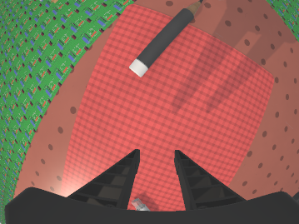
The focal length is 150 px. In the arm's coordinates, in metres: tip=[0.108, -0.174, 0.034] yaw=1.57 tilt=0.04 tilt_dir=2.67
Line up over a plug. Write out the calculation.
Plug: pixel (139, 205)
Going straight down, the gripper lands at: (156, 143)
Offset right in the picture ~ -0.024 m
Offset up in the picture ~ -0.094 m
Picture right, in the arm's axes = (cos(yaw), sin(yaw)) = (cos(1.57), sin(1.57)) = (0.001, 1.000)
Picture up, in the arm's axes = (-sin(yaw), cos(yaw)) = (-1.000, 0.001)
Move = offset right * picture right + offset up * picture up = -0.024 * (0.001, 1.000) + (-0.094) * (-1.000, 0.001) = (0.094, -0.024) m
Goal = tip + move = (0.108, -0.174) + (0.094, -0.024) = (0.202, -0.198) m
Length of the move = sqrt(0.094**2 + (-0.024)**2) = 0.097 m
Lined up before moving (within 0.02 m)? 0.097 >= 0.02, so no
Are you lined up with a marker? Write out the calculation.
Marker: pixel (163, 39)
Going straight down, the gripper lands at: (156, 143)
Offset right in the picture ~ 0.005 m
Offset up in the picture ~ 0.121 m
Picture right, in the arm's axes = (cos(yaw), sin(yaw)) = (cos(1.57), sin(1.57)) = (0.001, 1.000)
Picture up, in the arm's axes = (-sin(yaw), cos(yaw)) = (-1.000, 0.001)
Move = offset right * picture right + offset up * picture up = 0.005 * (0.001, 1.000) + 0.121 * (-1.000, 0.001) = (-0.121, 0.005) m
Goal = tip + move = (0.108, -0.174) + (-0.121, 0.005) = (-0.013, -0.169) m
Length of the move = sqrt((-0.121)**2 + 0.005**2) = 0.121 m
Lined up (within 0.02 m)? 0.121 >= 0.02, so no
